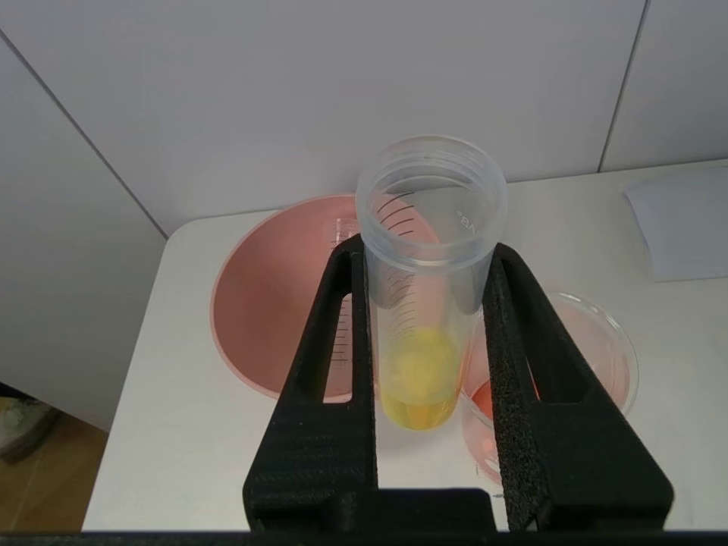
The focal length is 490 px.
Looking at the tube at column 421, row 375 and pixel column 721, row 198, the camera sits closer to the tube at column 421, row 375.
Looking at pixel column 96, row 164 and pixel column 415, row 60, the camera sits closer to pixel column 415, row 60.
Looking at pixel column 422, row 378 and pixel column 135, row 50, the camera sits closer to pixel column 422, row 378.
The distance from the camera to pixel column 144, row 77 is 0.342 m.
